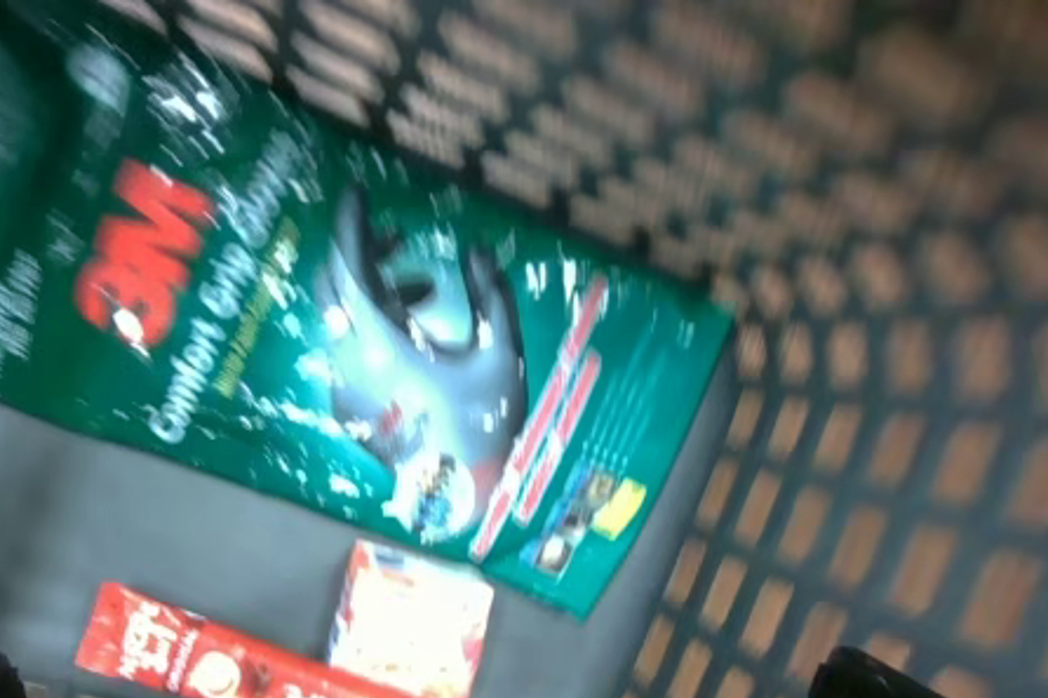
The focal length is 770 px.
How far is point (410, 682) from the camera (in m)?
0.301
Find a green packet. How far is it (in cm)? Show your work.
Position in the image: (189, 273)
Edges: (229, 478), (351, 135)
Size in the image = √((351 − 229)² + (478 − 135)²) = 364 px
Actual size ≈ 13.2 cm
Distance from the camera = focal length × actual size ÷ size in the image = 770 × 13.2 ÷ 364 = 27.9 cm
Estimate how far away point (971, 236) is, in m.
0.192
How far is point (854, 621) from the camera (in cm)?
23.1
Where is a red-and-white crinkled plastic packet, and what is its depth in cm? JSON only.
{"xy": [151, 645], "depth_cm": 28.6}
